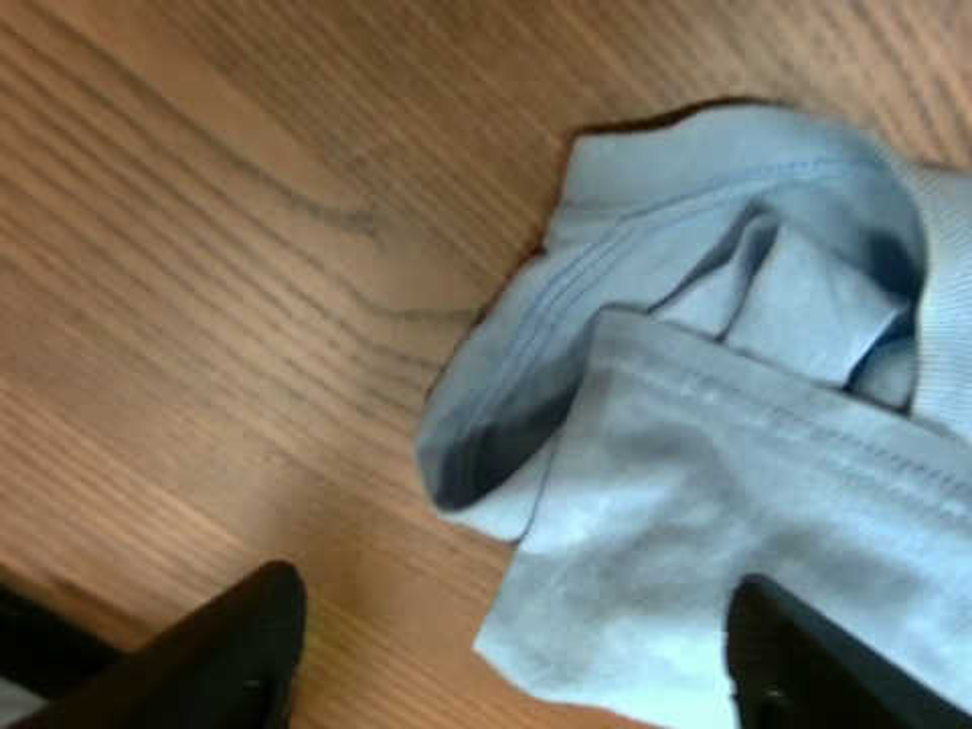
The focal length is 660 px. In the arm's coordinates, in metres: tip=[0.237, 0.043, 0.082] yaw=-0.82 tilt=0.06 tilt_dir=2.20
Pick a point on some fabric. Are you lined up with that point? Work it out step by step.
Fabric: at (732, 408)
Spot straight below the gripper: (536, 353)
Gap right in the picture ≈ 0.048 m
Gap up in the picture ≈ -0.005 m
Picture right, in the arm's axes = (cos(yaw), sin(yaw)) = (cos(-0.82), sin(-0.82)) = (0.682, -0.731)
Picture up, in the arm's axes = (-sin(yaw), cos(yaw)) = (0.731, 0.682)
Move = gap right × picture right + gap up × picture up = 0.048 × (0.682, -0.731) + (-0.005) × (0.731, 0.682) = (0.029, -0.038) m
New position = tip + move = (0.237, 0.043) + (0.029, -0.038) = (0.266, 0.005) m
Distance to move = √(0.029² + (-0.038)²) = 0.048 m
Lined up (within 0.02 m)? 0.048 ≥ 0.02, so no
